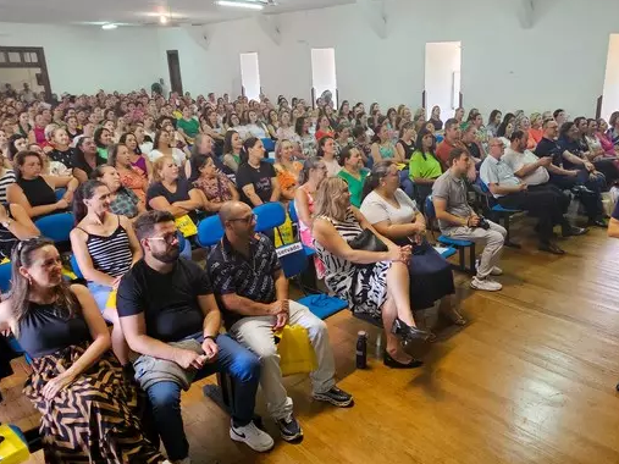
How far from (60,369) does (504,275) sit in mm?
3432

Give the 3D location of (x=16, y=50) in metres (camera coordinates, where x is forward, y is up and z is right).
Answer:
(18.70, 6.14, -9.67)

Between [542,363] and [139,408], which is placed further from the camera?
[542,363]

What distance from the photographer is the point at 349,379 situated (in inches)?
121

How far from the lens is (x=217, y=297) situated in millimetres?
2788

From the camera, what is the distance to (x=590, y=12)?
25.7ft

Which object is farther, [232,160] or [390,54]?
[390,54]

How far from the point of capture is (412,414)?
2.71m

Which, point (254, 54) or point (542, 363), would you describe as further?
point (254, 54)

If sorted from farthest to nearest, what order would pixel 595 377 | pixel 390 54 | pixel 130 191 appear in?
pixel 390 54 > pixel 130 191 > pixel 595 377

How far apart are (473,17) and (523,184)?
6349 millimetres

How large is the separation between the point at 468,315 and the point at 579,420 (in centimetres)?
125

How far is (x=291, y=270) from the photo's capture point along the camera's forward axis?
3544mm

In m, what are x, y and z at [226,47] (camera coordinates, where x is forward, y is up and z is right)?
(17.57, 6.23, -2.64)

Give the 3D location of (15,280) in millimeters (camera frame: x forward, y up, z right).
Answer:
(2351, -201, -1210)

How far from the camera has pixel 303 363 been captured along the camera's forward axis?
2802mm

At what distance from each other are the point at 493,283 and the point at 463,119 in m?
6.81

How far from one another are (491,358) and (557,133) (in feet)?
13.4

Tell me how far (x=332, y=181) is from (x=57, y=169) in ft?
11.4

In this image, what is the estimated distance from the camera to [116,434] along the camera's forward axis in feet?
7.28

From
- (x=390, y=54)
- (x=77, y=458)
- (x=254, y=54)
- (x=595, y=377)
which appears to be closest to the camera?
(x=77, y=458)

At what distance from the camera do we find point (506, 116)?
317 inches

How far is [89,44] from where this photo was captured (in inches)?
777
